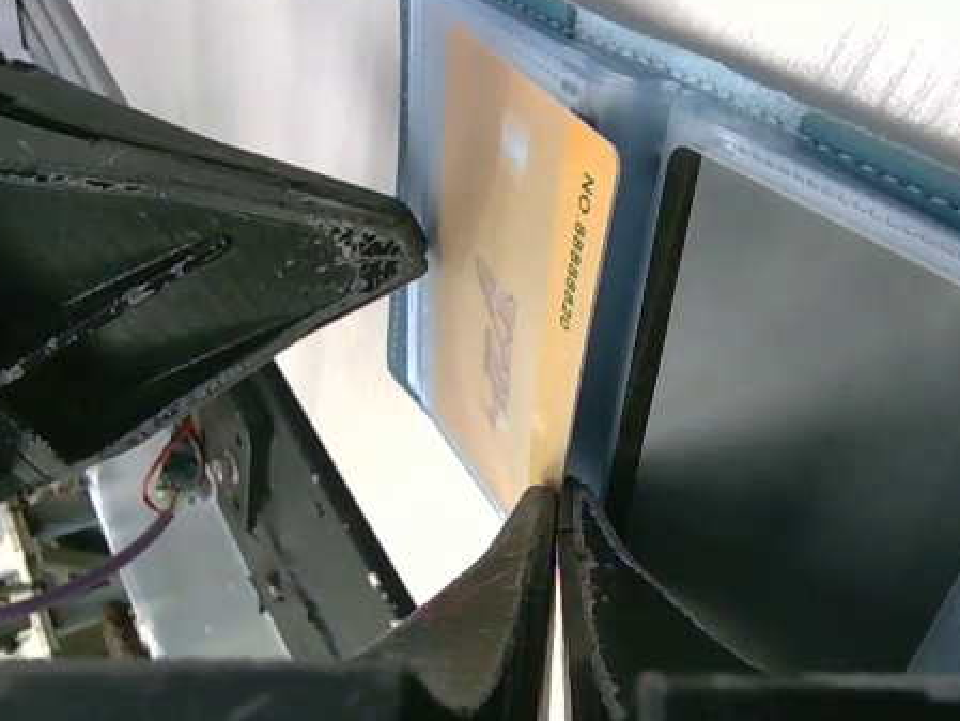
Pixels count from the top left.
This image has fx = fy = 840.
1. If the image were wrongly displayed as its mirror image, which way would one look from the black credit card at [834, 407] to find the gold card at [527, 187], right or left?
right
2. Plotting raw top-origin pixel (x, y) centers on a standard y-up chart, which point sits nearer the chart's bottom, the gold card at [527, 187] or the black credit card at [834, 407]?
the gold card
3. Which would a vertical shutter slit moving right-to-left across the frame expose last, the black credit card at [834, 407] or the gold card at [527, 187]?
the gold card
